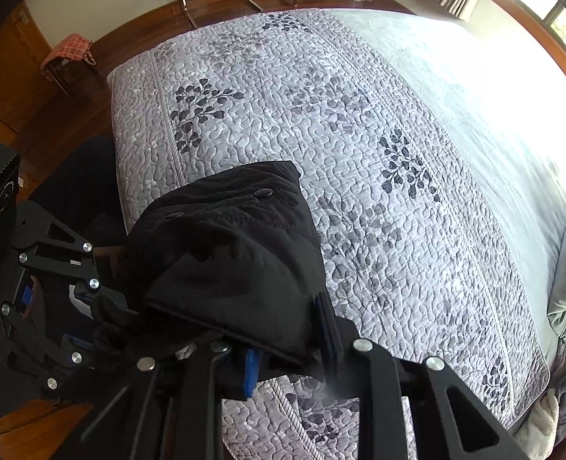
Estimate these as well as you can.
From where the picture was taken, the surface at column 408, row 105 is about 50.3 cm away.
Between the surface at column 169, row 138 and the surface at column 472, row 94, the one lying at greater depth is the surface at column 472, row 94.
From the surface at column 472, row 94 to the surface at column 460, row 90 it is 6.6 cm.
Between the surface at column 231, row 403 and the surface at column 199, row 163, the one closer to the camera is the surface at column 231, row 403.
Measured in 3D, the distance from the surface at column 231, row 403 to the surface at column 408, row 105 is 76.1 cm.
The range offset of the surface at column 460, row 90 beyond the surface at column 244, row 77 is 8.5 cm.
